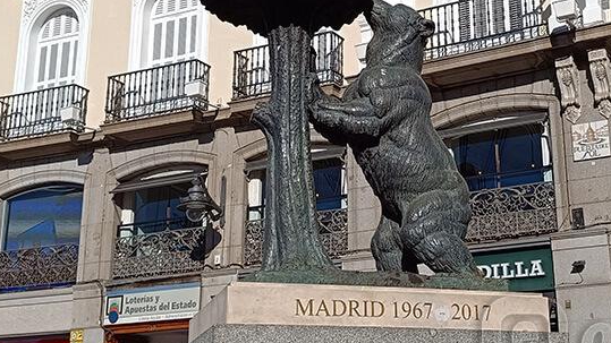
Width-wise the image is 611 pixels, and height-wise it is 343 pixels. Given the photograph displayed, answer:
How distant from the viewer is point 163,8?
2073 cm

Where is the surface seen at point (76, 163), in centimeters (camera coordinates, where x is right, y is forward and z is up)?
(-472, 2047, 18)

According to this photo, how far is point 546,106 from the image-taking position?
15.7m

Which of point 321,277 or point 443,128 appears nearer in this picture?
point 321,277

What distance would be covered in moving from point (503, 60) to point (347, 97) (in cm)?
1011

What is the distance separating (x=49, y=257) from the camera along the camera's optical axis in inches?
798

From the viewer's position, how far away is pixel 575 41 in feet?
49.5

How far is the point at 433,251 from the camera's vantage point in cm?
586

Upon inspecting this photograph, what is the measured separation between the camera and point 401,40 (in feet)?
20.7

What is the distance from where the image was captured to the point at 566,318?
576 inches

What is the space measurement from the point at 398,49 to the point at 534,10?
1041cm

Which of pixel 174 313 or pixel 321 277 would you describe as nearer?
pixel 321 277

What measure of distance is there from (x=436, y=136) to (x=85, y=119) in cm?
1518

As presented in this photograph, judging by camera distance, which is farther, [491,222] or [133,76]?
[133,76]

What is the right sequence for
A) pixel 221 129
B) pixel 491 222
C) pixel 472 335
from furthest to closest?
pixel 221 129 > pixel 491 222 > pixel 472 335

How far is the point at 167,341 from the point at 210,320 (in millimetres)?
14096

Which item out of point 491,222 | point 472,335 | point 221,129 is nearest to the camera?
point 472,335

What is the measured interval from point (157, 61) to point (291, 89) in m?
14.8

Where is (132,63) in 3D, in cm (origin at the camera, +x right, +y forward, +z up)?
(-361, 2044, 226)

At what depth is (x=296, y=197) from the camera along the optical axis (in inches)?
232

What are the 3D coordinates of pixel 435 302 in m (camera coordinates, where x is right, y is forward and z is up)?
(0.75, 5.52, -0.76)

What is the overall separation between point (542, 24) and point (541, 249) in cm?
374

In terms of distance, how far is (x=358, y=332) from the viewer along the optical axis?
5309mm
